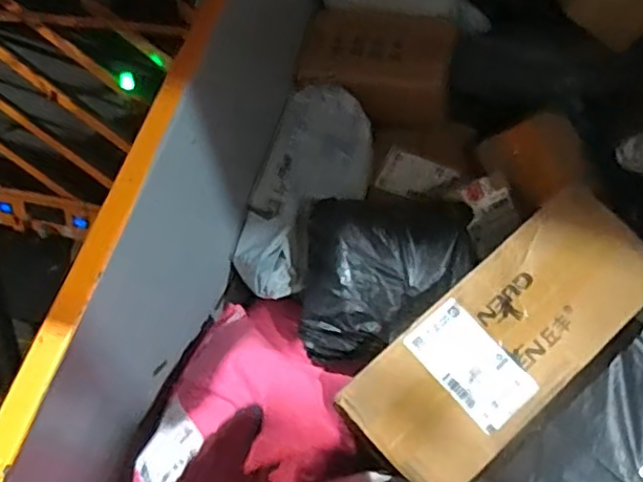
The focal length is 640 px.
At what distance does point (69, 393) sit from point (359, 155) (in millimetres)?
510

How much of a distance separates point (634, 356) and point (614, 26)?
457 millimetres

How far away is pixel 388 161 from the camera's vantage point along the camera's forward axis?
3.345 feet

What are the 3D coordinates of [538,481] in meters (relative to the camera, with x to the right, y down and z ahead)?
(0.220, 0.244, 0.660)

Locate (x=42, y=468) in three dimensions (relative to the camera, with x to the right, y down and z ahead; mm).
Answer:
(-271, 222, 615)

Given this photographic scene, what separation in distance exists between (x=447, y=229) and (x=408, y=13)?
0.335 meters

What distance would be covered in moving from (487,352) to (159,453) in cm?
35.3

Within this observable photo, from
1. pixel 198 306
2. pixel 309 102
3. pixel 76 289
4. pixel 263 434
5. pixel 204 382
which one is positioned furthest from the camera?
pixel 309 102

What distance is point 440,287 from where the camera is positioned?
775mm

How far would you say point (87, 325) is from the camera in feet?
2.095

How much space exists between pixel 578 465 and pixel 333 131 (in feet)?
1.759

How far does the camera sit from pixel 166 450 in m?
0.624

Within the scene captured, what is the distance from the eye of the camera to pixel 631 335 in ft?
2.391

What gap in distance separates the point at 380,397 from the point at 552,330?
20.0cm

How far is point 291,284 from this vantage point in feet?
2.739

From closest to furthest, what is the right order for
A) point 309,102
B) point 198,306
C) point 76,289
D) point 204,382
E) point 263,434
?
1. point 263,434
2. point 76,289
3. point 204,382
4. point 198,306
5. point 309,102

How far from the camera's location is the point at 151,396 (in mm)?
724

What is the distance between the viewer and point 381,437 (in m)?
0.652

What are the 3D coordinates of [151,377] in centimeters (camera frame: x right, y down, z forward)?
(-19.3, 15.5, 72.2)

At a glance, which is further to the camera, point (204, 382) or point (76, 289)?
point (204, 382)

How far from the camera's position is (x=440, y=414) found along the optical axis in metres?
0.665

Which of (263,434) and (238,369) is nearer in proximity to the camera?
(263,434)

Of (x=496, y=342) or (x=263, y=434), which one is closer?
(x=263, y=434)
